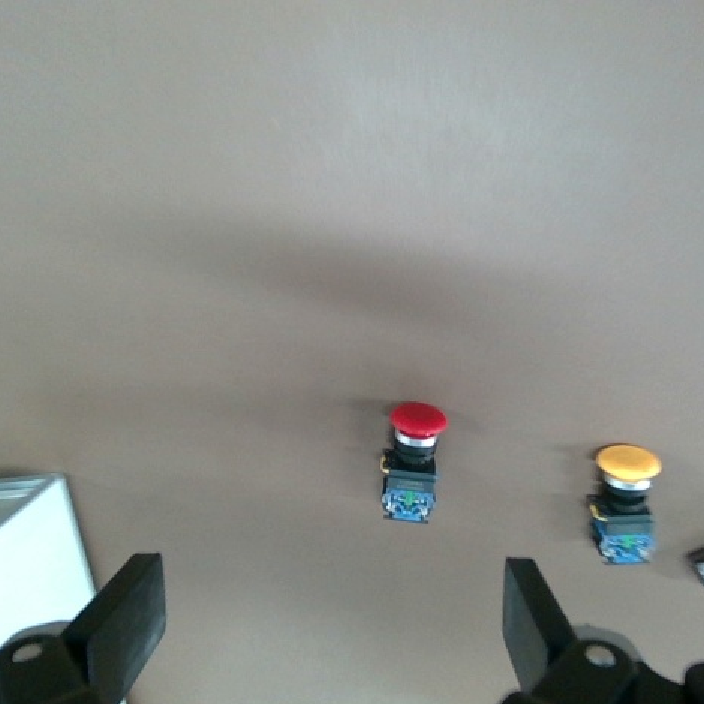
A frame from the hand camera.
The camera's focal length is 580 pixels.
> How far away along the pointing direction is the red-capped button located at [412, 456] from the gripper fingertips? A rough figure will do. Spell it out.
two hundred twenty-eight millimetres
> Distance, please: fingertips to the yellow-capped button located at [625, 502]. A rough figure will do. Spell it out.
two hundred ninety-nine millimetres
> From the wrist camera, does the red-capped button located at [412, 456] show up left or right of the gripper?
right
